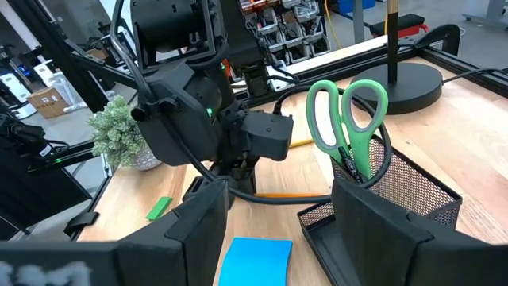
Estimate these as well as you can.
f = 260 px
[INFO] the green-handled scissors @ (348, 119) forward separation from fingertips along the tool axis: 14 cm
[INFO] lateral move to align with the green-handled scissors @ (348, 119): 8 cm to the right
